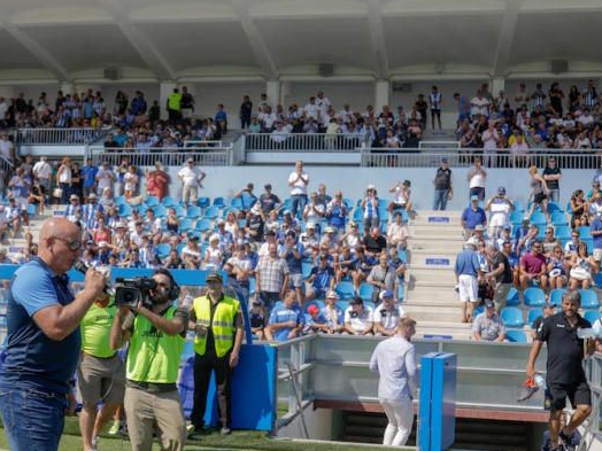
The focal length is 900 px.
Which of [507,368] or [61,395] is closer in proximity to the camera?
[61,395]

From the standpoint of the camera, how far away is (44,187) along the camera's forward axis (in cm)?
2707

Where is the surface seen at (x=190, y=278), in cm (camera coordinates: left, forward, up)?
(145, 1165, -69)

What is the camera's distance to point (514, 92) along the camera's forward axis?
106 ft

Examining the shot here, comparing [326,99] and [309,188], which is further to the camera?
[326,99]

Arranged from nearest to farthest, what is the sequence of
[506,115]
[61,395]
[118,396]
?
1. [61,395]
2. [118,396]
3. [506,115]

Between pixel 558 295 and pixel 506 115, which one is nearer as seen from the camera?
pixel 558 295

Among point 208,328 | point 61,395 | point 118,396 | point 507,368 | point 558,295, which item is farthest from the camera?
point 558,295

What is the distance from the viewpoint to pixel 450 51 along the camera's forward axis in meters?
30.8

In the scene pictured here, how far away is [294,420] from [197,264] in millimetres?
8121

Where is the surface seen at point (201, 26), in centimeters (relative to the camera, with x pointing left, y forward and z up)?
(334, 3019, 664)

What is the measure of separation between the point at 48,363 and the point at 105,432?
20.6ft

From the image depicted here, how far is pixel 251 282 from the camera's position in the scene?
1877 cm

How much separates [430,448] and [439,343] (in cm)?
294

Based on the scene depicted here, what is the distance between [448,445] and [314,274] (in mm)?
9096

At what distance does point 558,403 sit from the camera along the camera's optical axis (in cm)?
1065

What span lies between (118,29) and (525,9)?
1321 cm

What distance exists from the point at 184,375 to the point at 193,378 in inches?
10.7

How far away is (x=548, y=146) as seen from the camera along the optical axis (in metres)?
26.0

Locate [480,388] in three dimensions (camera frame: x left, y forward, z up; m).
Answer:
(-2.70, 13.61, -2.46)

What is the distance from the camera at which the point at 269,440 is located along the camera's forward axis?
35.6 ft

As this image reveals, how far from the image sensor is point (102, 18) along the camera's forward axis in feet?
98.4

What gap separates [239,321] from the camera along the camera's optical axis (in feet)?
37.5
